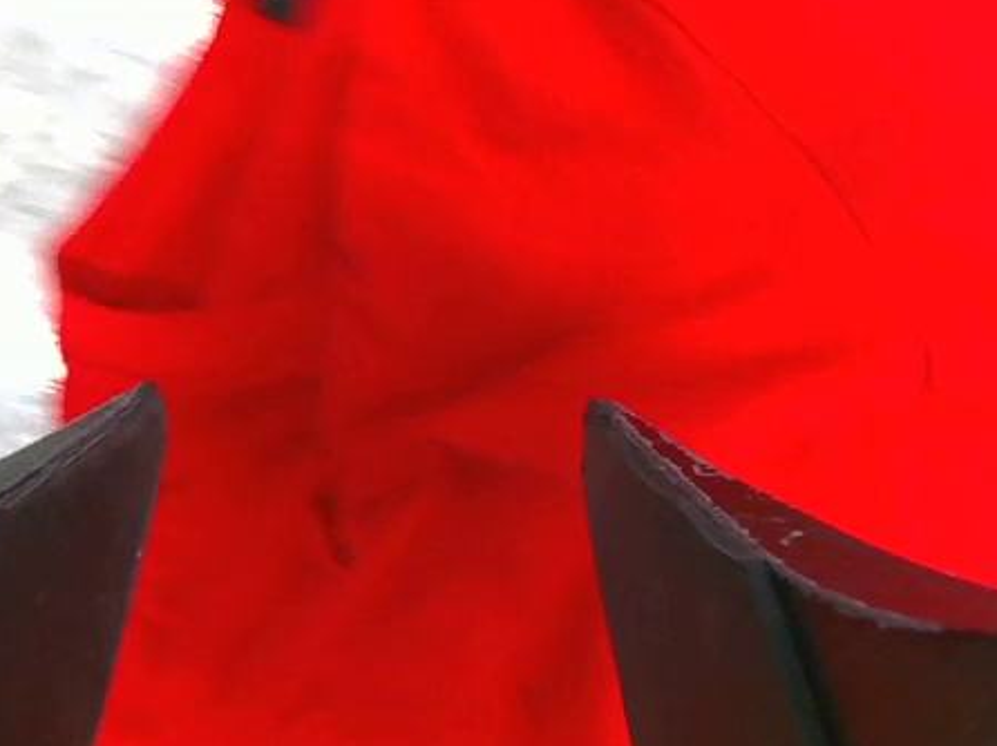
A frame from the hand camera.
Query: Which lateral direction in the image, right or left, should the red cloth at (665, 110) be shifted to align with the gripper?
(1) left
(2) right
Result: 1
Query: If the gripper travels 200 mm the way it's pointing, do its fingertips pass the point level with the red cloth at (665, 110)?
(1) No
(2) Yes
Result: 2
